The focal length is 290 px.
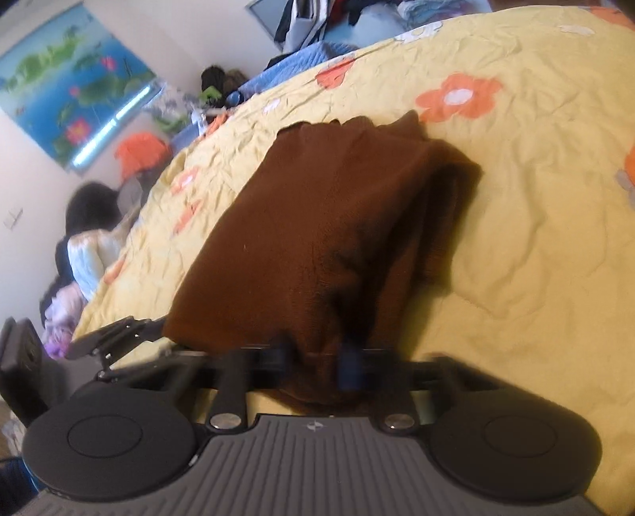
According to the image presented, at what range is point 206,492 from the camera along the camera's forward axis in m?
0.04

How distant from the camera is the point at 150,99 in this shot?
77.70 inches

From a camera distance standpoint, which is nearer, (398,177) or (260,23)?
(398,177)

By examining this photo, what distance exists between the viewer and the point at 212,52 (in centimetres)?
217.0

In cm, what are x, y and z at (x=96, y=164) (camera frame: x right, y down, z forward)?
(-166.5, -77.1, 172.9)

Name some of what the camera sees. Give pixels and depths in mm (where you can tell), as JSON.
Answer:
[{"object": "person", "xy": [91, 238], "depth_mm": 676}, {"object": "brown garment", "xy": [318, 238]}]

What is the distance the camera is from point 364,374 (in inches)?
3.31

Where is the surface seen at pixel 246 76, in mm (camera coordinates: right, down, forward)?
(-638, -1794, 2362)

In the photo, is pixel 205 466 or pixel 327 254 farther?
pixel 327 254

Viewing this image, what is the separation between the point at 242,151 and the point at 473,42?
41.1 cm

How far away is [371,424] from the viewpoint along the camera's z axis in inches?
2.28

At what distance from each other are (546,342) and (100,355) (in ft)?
1.02

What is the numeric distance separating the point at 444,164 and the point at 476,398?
0.445 ft

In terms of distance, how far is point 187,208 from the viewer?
1.581ft

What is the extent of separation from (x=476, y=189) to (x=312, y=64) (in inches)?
32.39

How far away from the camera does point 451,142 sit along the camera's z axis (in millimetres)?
207

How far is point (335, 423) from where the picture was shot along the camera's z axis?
59 mm

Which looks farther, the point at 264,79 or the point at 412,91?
the point at 264,79
